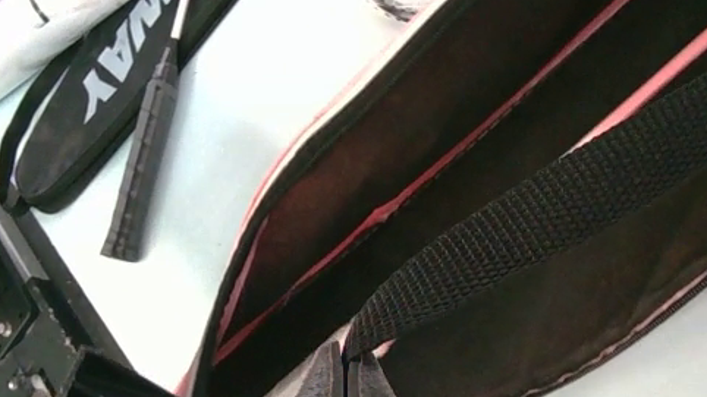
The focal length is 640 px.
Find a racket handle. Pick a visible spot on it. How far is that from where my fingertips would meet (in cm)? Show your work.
Where the fingertips would meet: at (346, 360), depth ≈ 14.9 cm
Racket handle: at (125, 238), depth ≈ 53.0 cm
Ahead = object depth - fingertip depth = 53.0 - 14.9 = 38.1 cm
Right of the fingertips ≈ -19.0 cm
Down from the fingertips ≈ -6.0 cm
Total distance = sqrt(ahead^2 + right^2 + down^2) = sqrt(38.1^2 + (-19.0)^2 + (-6.0)^2) = 43.0 cm
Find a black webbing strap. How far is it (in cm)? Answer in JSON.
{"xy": [682, 134], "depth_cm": 14.4}
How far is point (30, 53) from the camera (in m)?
0.624
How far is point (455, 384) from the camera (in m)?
0.371
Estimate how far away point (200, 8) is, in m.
0.559
